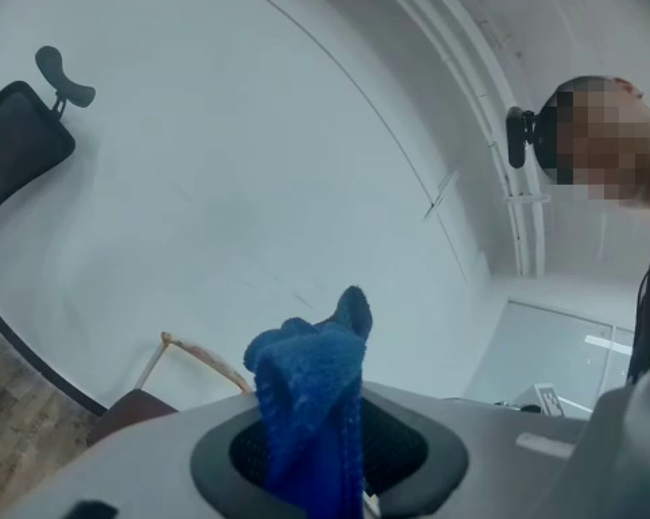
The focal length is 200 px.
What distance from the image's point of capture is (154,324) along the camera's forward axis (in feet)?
2.095

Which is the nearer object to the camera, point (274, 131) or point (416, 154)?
point (274, 131)

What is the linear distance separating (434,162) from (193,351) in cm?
186.0

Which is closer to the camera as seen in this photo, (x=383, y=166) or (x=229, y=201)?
(x=229, y=201)

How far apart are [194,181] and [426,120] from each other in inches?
63.78

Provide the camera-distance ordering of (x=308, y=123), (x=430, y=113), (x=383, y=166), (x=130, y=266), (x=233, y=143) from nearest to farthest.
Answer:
(x=130, y=266) < (x=233, y=143) < (x=308, y=123) < (x=383, y=166) < (x=430, y=113)

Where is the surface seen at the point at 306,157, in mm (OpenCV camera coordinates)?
(-83, -487, 925)

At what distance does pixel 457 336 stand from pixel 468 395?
1.887 ft

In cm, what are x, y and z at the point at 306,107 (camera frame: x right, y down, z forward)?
(-8.4, -76.3, 90.9)

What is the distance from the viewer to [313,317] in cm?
97.6

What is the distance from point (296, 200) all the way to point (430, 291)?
1164mm

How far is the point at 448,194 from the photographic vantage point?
1479 mm

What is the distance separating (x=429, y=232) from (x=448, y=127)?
3.388 feet

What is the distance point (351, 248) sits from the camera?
1063 mm

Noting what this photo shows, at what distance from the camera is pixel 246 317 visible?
821mm

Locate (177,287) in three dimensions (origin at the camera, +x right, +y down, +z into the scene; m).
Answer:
(-0.582, 0.098, 0.687)

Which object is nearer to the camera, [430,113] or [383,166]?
[383,166]

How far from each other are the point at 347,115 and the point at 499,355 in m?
2.205

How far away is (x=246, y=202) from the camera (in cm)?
80.8

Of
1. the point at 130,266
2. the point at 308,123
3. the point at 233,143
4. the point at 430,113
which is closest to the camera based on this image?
the point at 130,266

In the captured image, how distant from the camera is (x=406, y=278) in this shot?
1276 millimetres

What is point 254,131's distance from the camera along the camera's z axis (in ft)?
2.640

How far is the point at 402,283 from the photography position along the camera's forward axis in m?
1.258
